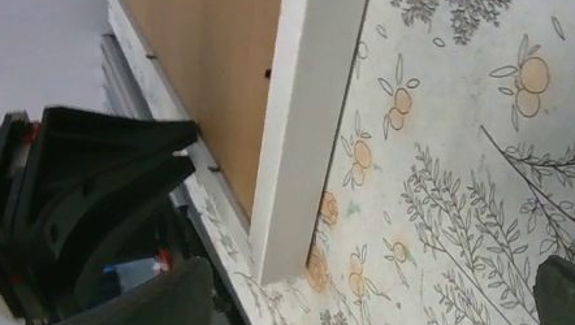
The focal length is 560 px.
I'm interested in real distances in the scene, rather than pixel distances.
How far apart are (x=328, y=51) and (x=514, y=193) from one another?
9.7 centimetres

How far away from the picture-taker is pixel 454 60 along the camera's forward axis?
17.3 cm

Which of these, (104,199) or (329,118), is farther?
(104,199)

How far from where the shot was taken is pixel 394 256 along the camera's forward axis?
0.22m

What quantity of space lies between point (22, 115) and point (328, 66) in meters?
0.19

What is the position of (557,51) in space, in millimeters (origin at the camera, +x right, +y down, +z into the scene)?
(69, -29, 137)

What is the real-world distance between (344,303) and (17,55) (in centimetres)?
63.4

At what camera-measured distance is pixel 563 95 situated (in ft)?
0.45

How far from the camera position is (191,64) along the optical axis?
36.9cm

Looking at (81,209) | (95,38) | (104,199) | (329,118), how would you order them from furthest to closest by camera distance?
(95,38), (104,199), (81,209), (329,118)

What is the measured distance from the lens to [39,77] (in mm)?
780

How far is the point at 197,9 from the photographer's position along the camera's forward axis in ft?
1.14

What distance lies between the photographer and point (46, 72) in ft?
2.55

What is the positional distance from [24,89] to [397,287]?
689 mm

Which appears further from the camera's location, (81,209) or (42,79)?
(42,79)

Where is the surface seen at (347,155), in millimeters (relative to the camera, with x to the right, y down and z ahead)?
(27, -3, 241)

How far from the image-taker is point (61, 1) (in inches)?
28.89

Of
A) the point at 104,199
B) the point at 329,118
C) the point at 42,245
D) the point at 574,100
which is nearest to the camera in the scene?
the point at 574,100

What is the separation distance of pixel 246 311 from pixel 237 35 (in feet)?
0.65

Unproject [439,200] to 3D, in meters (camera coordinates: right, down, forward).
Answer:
(0.053, 0.013, 0.189)

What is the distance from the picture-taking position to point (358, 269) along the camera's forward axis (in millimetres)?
246

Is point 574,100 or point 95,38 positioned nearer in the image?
point 574,100
